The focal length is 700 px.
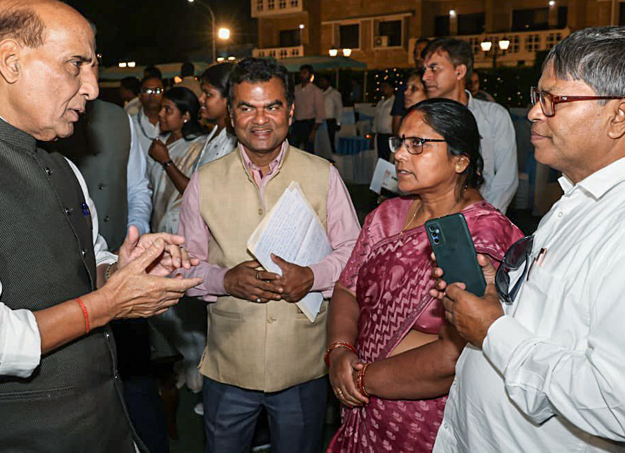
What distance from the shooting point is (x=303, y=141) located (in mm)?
12094

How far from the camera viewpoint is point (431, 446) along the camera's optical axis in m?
2.14

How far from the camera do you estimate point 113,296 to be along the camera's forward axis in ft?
5.10

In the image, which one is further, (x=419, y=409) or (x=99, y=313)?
(x=419, y=409)

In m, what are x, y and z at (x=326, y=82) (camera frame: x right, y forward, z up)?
(0.24, 12.35, 2.50)

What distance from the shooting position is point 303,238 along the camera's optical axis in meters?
2.52

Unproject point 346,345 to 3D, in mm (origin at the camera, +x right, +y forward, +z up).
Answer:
(111, 2325, -396)

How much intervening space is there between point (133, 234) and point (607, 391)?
1.13 metres

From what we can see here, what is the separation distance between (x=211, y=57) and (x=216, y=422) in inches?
1018

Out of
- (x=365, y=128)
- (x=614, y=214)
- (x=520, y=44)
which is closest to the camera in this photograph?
(x=614, y=214)

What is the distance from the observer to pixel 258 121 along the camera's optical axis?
2525mm

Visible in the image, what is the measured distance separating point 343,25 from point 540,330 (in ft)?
97.2

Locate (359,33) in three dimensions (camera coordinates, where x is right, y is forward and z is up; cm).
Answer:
(191, 2903, 783)

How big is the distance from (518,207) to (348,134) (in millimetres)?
4695

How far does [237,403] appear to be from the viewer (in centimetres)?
254

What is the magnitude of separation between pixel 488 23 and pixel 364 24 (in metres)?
5.21

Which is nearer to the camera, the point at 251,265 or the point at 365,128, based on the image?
the point at 251,265

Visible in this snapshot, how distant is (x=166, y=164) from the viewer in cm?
404

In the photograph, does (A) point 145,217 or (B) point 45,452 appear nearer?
(B) point 45,452

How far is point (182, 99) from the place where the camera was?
467 cm

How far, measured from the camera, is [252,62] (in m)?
2.59

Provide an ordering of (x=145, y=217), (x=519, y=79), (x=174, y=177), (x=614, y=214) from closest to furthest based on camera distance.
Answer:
(x=614, y=214)
(x=145, y=217)
(x=174, y=177)
(x=519, y=79)

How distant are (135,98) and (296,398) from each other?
6.03 meters
